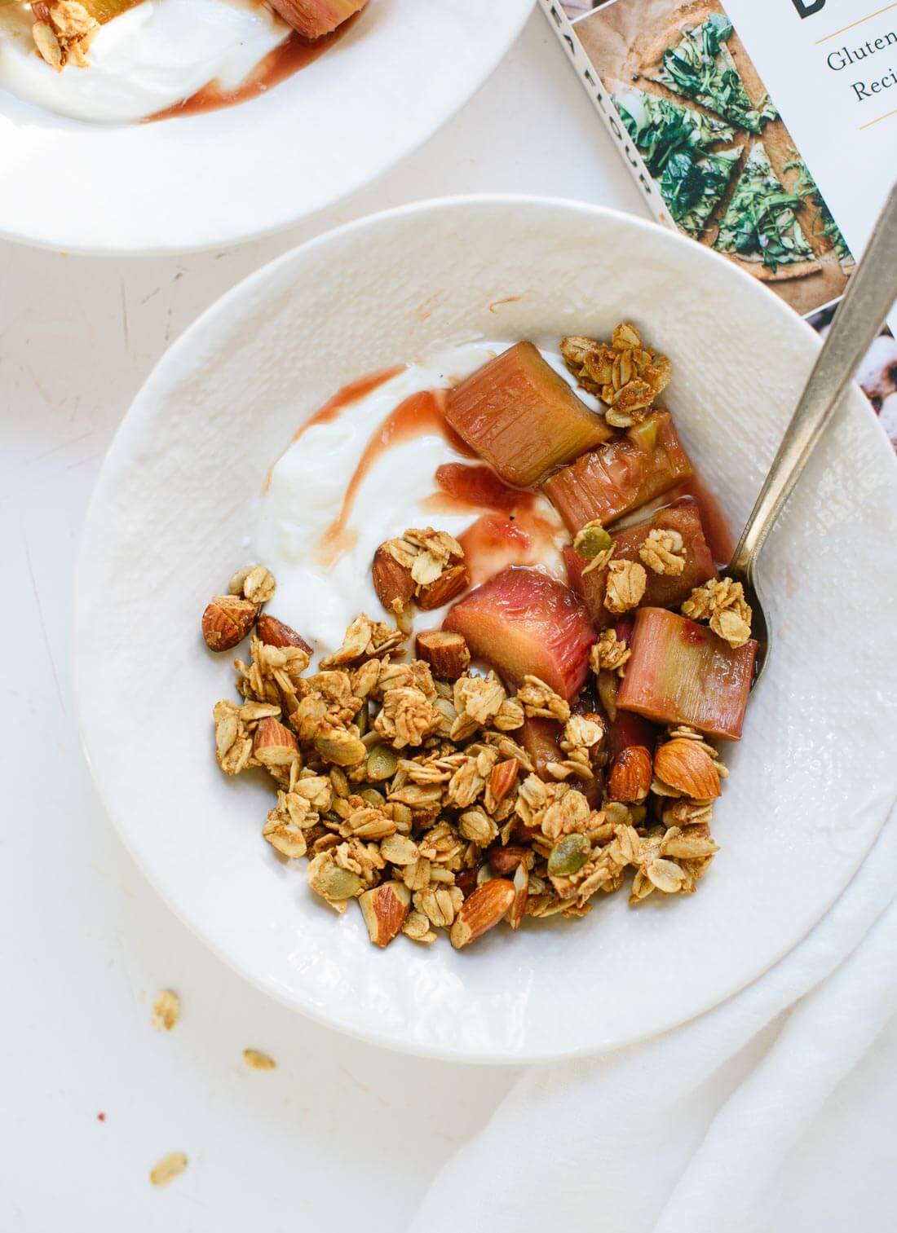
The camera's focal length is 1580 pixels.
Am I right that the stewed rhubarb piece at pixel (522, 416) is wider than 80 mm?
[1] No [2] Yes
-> 1
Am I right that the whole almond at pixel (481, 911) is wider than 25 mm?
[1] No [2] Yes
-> 1
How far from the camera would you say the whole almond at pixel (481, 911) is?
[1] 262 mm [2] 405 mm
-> 2
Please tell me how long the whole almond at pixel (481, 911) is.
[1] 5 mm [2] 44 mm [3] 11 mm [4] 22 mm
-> 4
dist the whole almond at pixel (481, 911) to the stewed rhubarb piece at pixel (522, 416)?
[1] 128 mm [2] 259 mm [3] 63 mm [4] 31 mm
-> 1
